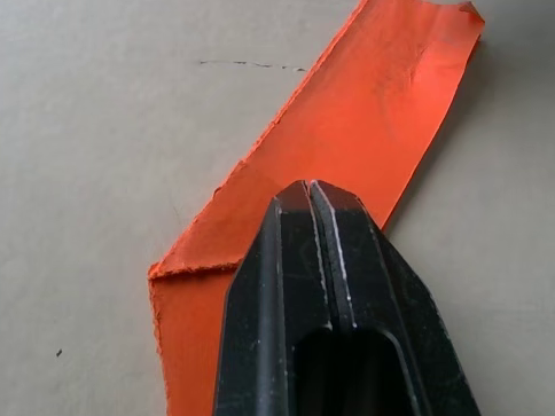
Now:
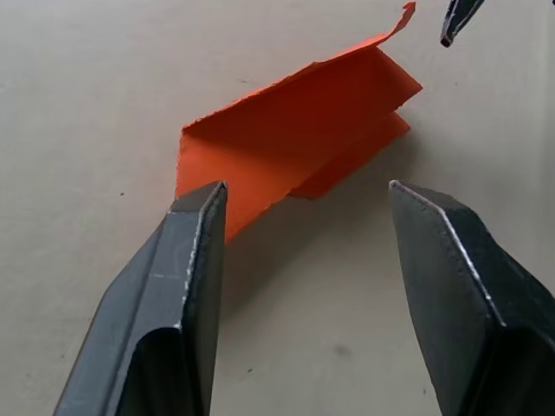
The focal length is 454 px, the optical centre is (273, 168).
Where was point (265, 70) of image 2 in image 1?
[229, 25]
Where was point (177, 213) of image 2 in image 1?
on the gripper
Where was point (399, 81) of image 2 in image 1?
moved
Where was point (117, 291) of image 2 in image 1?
on the gripper
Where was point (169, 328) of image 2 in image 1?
on the gripper
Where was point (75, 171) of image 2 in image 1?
out of view
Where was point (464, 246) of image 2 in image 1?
on the gripper
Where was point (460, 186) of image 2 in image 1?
out of view
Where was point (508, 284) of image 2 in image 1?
on the gripper
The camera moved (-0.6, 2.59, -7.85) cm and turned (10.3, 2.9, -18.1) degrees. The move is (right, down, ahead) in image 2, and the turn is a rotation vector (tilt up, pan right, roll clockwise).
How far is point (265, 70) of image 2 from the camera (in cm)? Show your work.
Match in image 1: (229, 25)
Lens distortion: small
Corrected for the turn = (229, 25) rotated by (-10.3, -2.9, 18.1) degrees = (241, 99)
Parallax in y = 99 - 70 = 29 px
Pixels from centre = 99 - 168 = -69 px
Depth = (focal length · move down - pixels from centre · move ahead) / parallax = (454 · 2.59 - (-69) · (-7.85)) / 29 = (1175.86 - 541.65) / 29 = 634.21 / 29 = 21.9 cm
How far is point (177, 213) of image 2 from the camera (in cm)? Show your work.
Match in image 1: it moves with the camera, so can't triangulate
Depth by eye ≈ 7.5 cm
